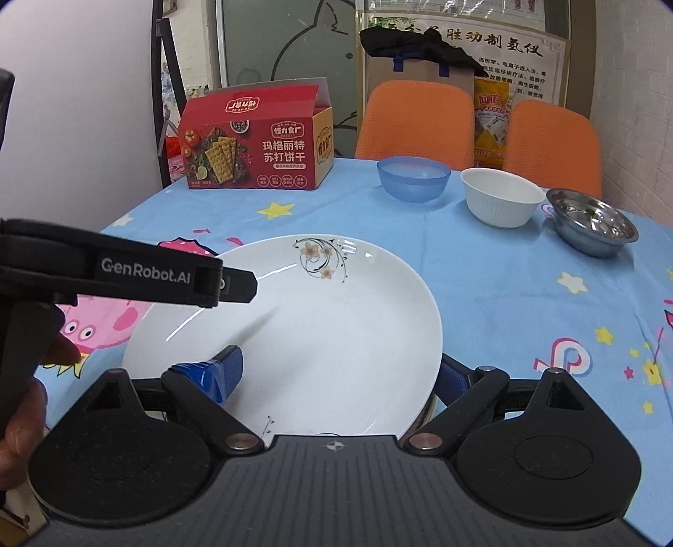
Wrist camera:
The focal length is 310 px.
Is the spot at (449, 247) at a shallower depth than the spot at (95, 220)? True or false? true
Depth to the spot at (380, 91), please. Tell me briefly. 86.1 cm.
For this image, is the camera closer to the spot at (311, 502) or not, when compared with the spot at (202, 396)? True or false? true
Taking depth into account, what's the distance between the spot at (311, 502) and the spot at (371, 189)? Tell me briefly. Estimated: 43.1 cm.
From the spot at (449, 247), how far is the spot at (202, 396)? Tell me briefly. Just about 29.7 cm.
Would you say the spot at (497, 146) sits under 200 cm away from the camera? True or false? true
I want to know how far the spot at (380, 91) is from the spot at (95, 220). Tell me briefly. Roughly 86.7 cm in a straight line.
